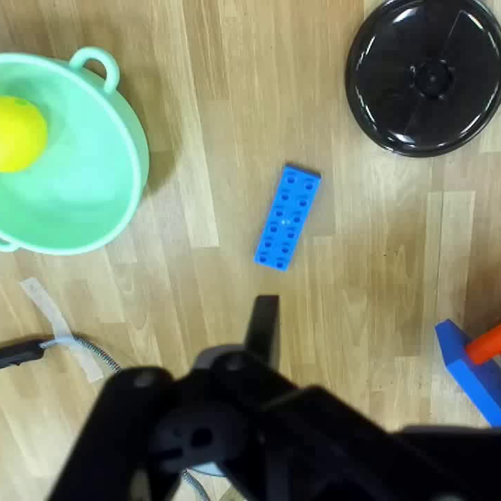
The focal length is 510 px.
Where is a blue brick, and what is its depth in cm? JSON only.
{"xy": [300, 183], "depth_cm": 43.1}
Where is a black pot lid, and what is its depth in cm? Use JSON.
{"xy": [426, 70], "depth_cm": 37.9}
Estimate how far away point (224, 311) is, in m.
0.507
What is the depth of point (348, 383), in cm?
54.6
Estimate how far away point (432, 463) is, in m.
0.076
